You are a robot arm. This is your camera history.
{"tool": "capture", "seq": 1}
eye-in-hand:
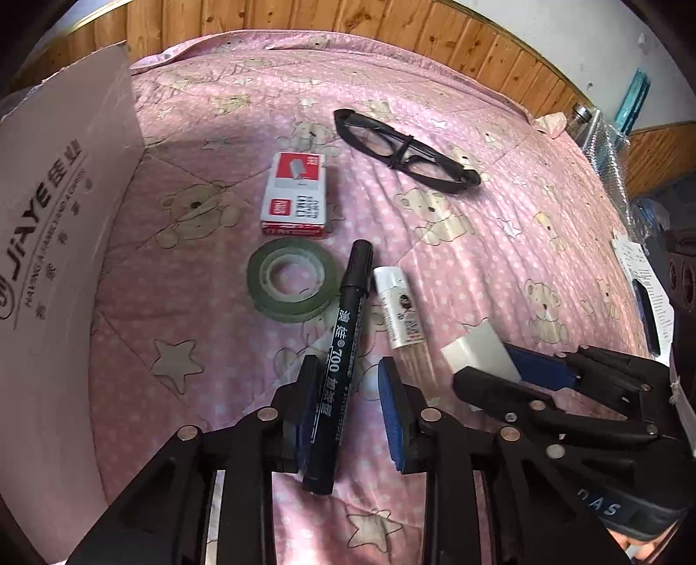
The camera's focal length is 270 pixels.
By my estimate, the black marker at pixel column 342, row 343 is 12.4 centimetres from the camera.
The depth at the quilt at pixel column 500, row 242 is 20.1 centimetres.
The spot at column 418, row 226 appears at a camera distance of 18.4 centimetres.
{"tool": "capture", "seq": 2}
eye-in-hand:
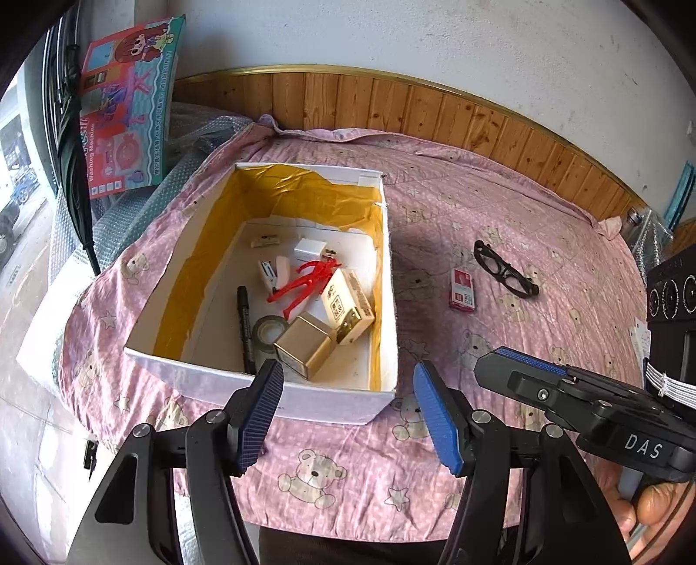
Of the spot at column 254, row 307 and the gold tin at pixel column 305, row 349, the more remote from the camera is the spot at column 254, row 307.
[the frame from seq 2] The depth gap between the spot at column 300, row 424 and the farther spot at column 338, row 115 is 36.0 centimetres.
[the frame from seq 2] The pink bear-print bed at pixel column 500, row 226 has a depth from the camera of 50.3 centimetres.
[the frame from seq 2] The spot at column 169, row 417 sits 23.3 centimetres from the camera.
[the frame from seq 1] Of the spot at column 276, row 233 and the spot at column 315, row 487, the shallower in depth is the spot at column 315, row 487.
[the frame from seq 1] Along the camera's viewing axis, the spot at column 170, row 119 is 19.9 centimetres out.
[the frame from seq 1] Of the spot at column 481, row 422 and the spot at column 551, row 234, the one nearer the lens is the spot at column 481, row 422.
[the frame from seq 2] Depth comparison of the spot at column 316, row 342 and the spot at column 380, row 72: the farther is the spot at column 380, row 72.
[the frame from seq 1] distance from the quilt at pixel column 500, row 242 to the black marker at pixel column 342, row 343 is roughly 16.9 centimetres
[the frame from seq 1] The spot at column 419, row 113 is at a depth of 29.7 centimetres.
